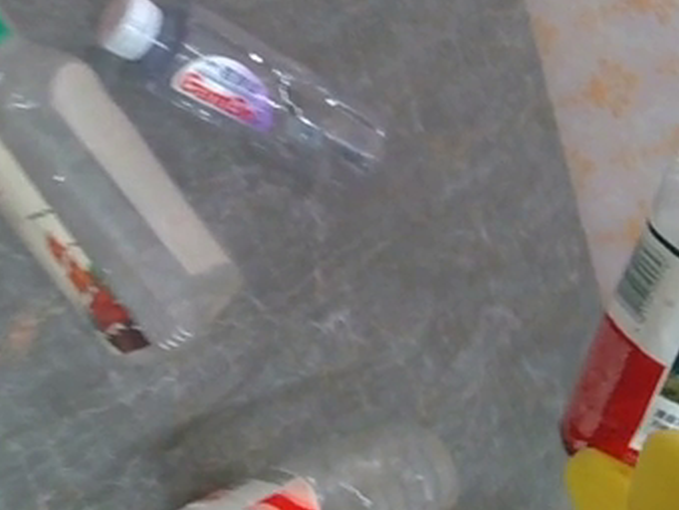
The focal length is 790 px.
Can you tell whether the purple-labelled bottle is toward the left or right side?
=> left
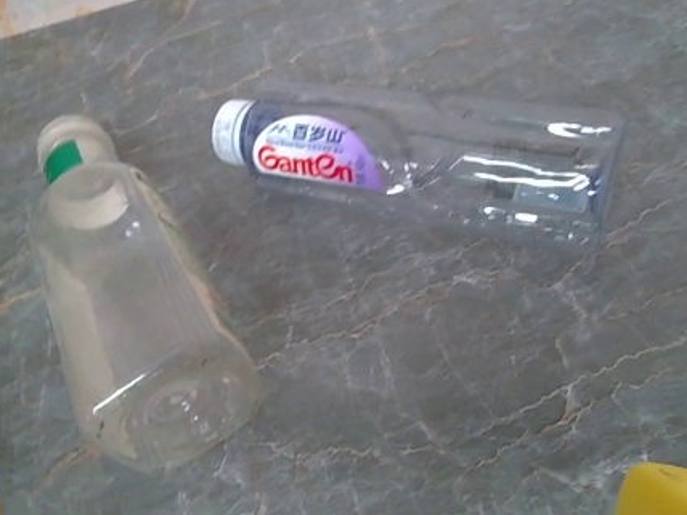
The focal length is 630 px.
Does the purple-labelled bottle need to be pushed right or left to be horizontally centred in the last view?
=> left
